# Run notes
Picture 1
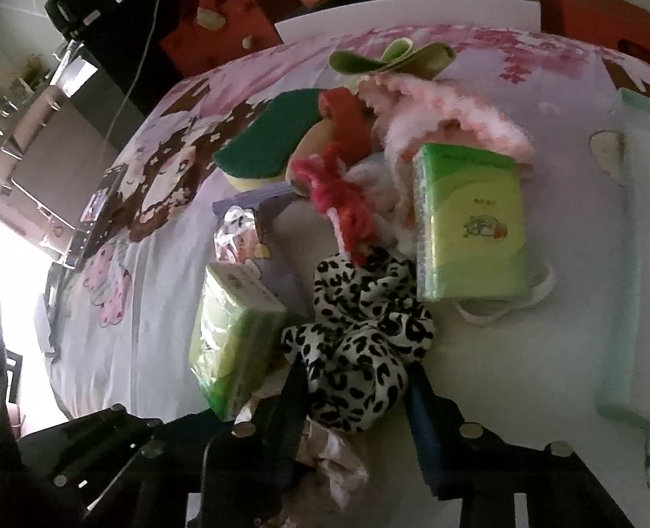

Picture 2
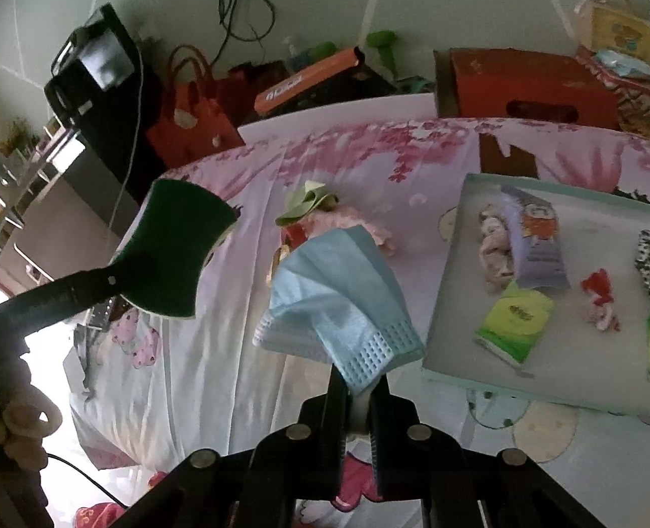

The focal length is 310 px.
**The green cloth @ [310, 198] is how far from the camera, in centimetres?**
32.5 cm

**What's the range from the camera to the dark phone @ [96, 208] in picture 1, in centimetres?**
34.5 cm

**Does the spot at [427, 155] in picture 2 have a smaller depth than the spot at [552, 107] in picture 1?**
Nope

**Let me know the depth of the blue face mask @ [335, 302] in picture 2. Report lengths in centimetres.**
10.9 cm

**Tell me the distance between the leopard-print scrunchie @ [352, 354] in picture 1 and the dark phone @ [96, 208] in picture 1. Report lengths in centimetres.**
42.6 cm

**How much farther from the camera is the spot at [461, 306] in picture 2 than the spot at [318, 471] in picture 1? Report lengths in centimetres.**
15.4 cm

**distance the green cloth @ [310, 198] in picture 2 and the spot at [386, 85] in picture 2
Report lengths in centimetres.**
38.7 cm

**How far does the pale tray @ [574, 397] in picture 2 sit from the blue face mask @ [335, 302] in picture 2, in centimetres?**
22.2 cm

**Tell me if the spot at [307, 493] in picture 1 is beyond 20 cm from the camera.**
Nope

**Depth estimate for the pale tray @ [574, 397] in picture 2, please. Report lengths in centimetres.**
17.0 cm

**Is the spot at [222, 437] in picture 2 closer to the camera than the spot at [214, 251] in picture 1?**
Nope

